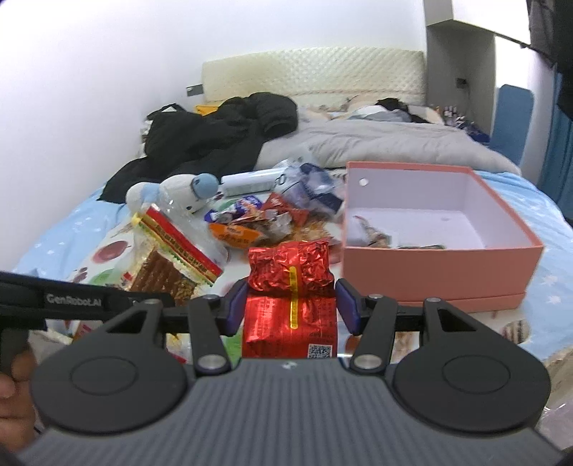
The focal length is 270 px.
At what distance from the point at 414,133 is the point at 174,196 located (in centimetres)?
93.5

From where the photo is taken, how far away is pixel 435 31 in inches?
57.47

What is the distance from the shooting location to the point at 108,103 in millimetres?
1338

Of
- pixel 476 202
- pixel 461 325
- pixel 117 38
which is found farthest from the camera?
pixel 117 38

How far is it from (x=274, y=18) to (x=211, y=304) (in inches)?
89.04

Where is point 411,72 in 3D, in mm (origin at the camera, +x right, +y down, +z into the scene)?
(940, -1165, 1687)

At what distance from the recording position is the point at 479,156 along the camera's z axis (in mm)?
758

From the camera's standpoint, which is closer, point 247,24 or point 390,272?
point 390,272

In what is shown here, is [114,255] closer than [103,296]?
No

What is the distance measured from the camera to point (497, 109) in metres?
1.314

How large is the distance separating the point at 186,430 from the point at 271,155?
0.861 m

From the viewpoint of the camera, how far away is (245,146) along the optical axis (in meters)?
0.871

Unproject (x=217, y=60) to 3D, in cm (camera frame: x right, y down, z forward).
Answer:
(-59.8, -130.9, 181.4)

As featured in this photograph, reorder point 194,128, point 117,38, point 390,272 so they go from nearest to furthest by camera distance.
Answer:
point 390,272 < point 194,128 < point 117,38

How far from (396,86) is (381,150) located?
1.331 metres

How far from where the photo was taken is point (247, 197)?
0.674m

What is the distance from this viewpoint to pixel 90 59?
3.474 ft

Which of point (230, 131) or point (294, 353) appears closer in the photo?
point (294, 353)

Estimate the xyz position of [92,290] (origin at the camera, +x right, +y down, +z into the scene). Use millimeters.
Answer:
(-89, 31, 92)

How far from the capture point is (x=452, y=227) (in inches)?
20.39

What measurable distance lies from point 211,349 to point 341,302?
7.2 cm

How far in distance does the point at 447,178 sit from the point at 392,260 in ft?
1.236

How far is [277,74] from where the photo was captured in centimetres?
182.4
